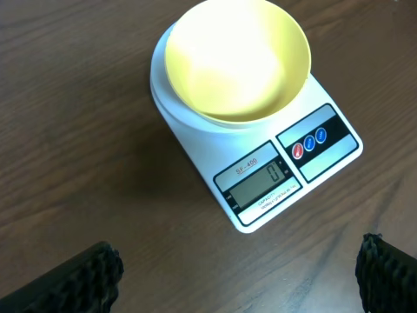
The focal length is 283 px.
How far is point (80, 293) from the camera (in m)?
0.07
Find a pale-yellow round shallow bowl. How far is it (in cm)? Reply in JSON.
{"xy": [233, 60], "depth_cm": 27.5}
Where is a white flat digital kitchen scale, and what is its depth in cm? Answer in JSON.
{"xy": [194, 143], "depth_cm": 26.9}
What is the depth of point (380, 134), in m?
0.30
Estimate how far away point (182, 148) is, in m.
0.29
